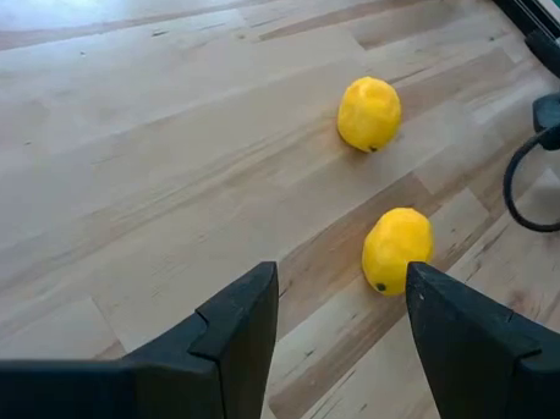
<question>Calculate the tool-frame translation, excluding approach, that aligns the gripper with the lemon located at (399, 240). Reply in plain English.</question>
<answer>Move 49 mm to the right and 53 mm down.</answer>
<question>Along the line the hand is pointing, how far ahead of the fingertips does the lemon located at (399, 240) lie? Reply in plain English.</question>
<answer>Something like 150 mm.</answer>
